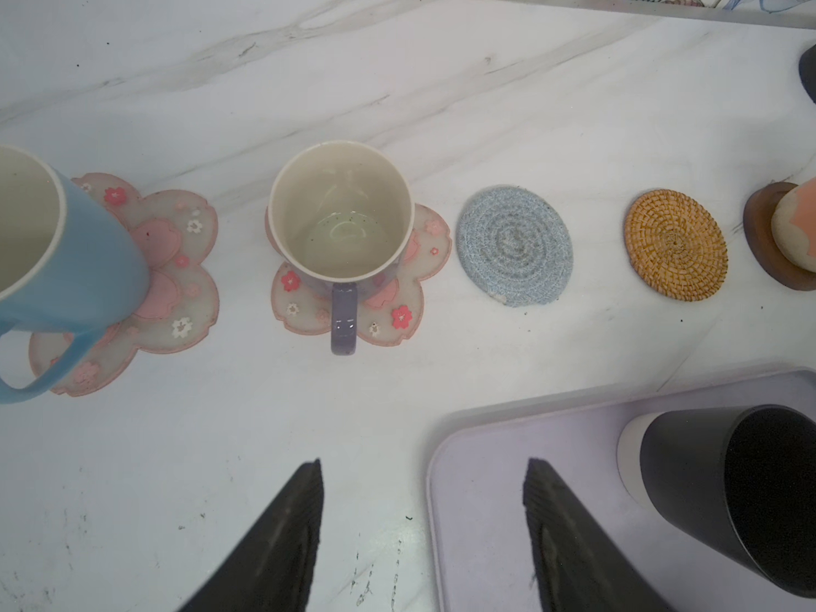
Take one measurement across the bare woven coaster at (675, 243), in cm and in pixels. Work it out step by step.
Physical span ≈ 10.7 cm
Edges: (660, 189), (691, 300)
Span in the image = sqrt((691 - 660)^2 + (300 - 189)^2) = 115 px
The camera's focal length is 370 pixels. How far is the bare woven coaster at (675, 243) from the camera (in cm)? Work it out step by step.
Distance from the camera = focal length * physical span / span in the image = 370 * 10.7 / 115 = 34.4 cm
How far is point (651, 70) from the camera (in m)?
0.43
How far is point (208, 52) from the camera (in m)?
0.34
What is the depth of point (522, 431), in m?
0.29
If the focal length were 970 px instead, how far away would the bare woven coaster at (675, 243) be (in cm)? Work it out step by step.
Distance from the camera = focal length * physical span / span in the image = 970 * 10.7 / 115 = 90.3 cm
